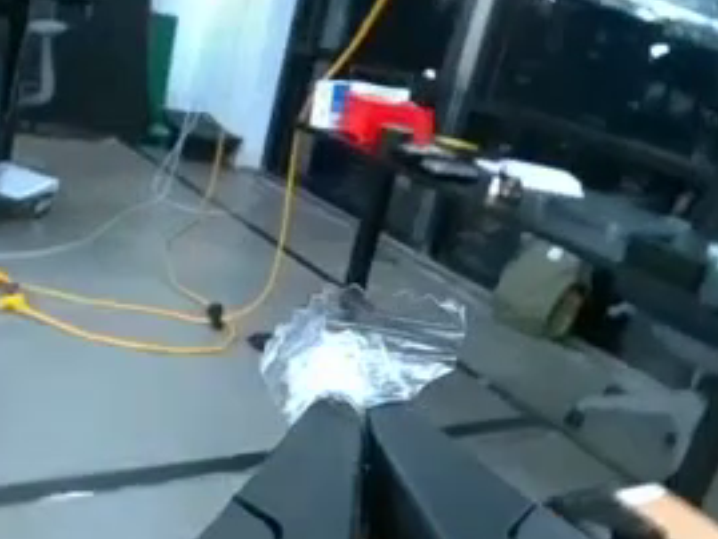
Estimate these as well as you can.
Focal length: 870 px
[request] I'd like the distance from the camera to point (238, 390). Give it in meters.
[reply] 2.700
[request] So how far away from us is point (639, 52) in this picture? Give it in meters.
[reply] 3.889
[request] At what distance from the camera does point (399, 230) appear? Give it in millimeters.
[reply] 4579
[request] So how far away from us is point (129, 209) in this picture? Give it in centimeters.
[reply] 414.1
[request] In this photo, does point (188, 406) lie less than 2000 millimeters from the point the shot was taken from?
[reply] Nope
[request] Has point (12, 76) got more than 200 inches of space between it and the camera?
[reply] Nope
